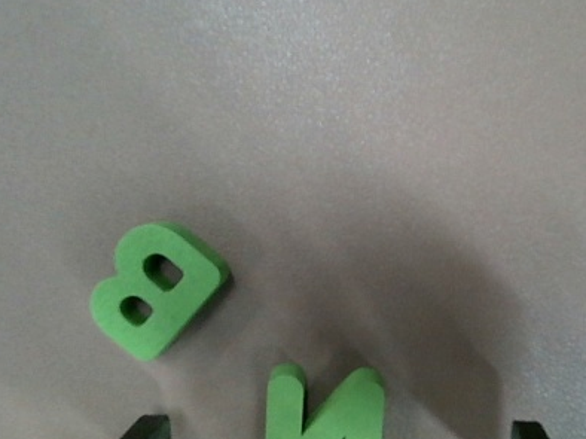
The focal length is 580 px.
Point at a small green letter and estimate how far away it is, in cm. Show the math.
Location: (348, 417)
Endpoints: (267, 428), (381, 433)
Size in pixels = √((381 − 267)² + (433 − 428)²) = 114 px
True size ≈ 2.9 cm
Distance = focal length × true size / size in pixels = 580 × 2.9 / 114 = 14.8 cm
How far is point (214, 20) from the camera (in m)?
0.140
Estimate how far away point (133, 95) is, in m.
0.141
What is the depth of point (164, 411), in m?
0.152
